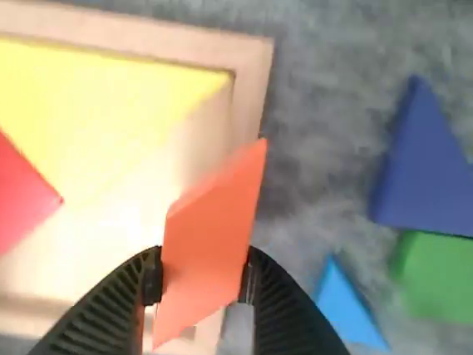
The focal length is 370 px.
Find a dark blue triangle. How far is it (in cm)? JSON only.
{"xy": [424, 189], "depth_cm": 12.5}
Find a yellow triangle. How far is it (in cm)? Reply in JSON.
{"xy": [86, 112], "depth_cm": 12.5}
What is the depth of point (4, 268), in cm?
15.6
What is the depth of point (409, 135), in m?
0.120
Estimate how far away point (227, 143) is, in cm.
12.6
